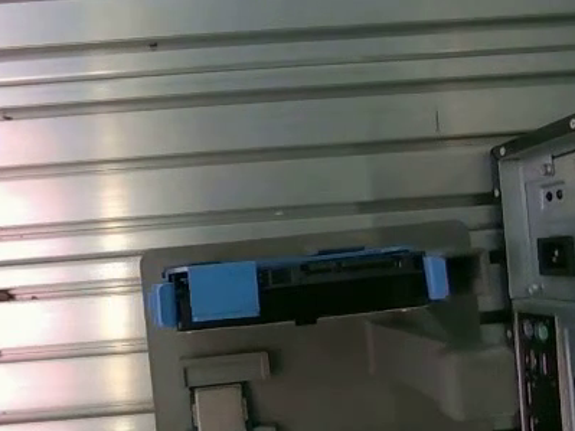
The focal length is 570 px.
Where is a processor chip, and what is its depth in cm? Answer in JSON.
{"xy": [218, 411], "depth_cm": 35.8}
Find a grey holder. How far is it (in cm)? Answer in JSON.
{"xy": [330, 382], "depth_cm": 37.0}
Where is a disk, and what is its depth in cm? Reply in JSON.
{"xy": [330, 299], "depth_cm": 22.4}
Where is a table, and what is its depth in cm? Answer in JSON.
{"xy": [188, 67], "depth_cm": 38.7}
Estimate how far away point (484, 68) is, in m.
0.389
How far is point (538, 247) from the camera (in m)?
0.358
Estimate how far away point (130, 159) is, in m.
0.383
